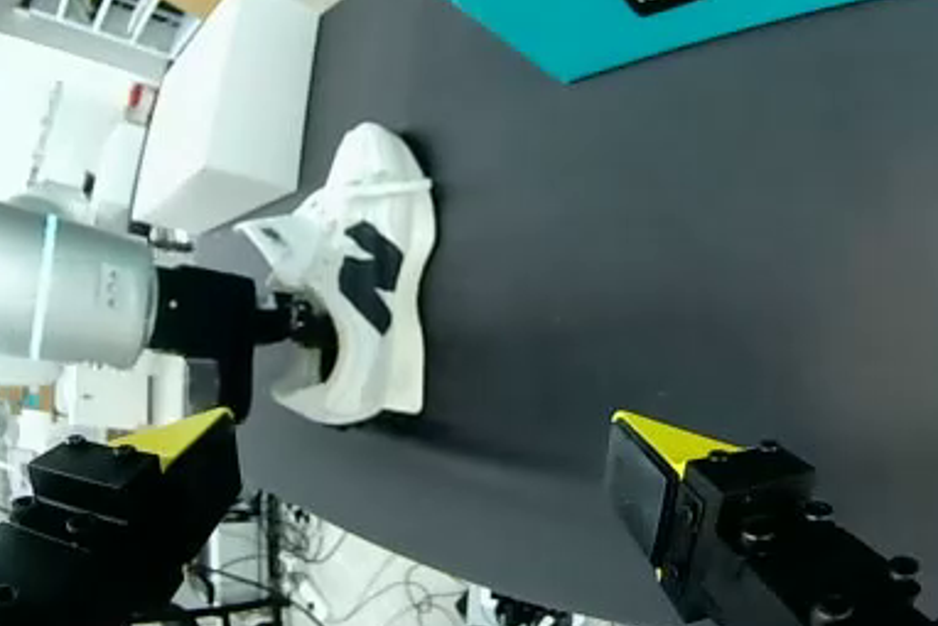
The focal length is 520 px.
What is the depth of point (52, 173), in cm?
374.6
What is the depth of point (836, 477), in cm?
20.4
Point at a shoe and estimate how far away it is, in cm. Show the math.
Pixel: (354, 249)
Endpoints: (272, 286), (425, 263)
Apparent span = sqrt((425 - 272)**2 + (286 - 263)**2) = 155 px
Actual span ~ 13.7 cm
Depth = focal length * actual span / apparent span = 520 * 13.7 / 155 = 46.0 cm
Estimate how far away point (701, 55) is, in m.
0.318
